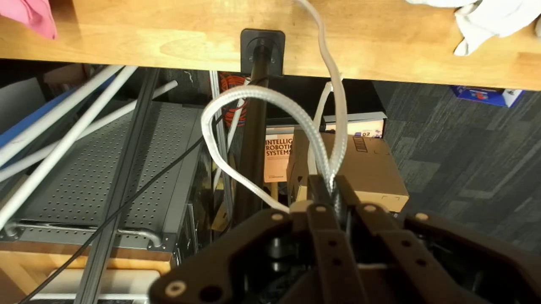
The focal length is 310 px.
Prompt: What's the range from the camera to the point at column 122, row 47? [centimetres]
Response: 54.3 cm

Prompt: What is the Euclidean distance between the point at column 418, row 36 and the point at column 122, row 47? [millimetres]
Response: 510 mm

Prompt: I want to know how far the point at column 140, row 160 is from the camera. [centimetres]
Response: 119.1 cm

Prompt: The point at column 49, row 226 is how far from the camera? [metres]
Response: 0.928 m

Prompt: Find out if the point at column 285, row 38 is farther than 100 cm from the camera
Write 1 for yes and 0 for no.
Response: 0

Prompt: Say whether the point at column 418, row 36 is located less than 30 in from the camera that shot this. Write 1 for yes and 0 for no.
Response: 1

